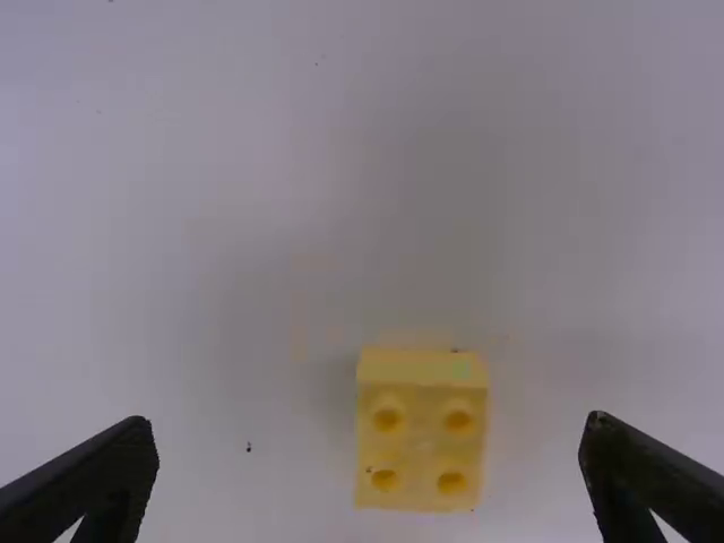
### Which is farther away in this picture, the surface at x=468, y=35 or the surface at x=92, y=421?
surface at x=92, y=421

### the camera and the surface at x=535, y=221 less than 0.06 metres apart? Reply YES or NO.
NO

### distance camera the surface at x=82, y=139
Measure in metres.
0.108

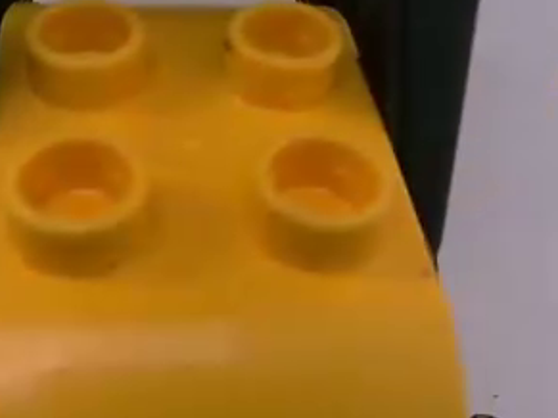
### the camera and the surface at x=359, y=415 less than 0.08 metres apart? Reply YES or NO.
YES

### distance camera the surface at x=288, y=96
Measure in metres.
0.063

